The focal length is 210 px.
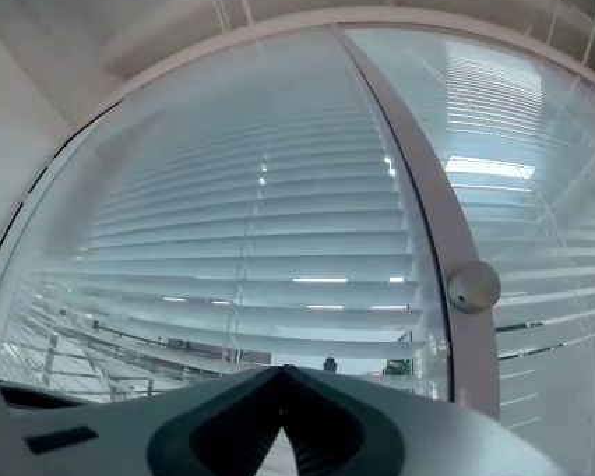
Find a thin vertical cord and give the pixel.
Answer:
(253, 210)

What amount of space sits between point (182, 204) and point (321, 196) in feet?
0.61

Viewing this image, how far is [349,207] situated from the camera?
0.697 ft

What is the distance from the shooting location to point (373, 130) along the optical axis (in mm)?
275

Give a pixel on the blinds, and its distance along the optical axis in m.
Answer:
[280,219], 0.220 m

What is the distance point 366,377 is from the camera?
13.0 cm

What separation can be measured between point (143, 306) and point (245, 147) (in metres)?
0.26

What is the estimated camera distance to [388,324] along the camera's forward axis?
14.8cm

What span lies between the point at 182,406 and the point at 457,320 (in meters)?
0.16

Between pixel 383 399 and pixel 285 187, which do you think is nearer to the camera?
pixel 383 399

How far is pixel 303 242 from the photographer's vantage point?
20.0cm

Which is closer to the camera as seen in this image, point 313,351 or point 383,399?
point 383,399

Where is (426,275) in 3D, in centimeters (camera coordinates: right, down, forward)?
(10.3, 2.7, 15.3)

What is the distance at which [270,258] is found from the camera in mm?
197

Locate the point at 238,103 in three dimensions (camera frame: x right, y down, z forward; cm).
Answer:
(-11.6, -27.8, 39.4)

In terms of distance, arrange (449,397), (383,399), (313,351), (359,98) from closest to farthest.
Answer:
1. (383,399)
2. (449,397)
3. (313,351)
4. (359,98)

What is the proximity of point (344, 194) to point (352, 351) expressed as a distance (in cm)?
15.2

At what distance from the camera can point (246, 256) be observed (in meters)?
0.20

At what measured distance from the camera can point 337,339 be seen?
0.490 feet
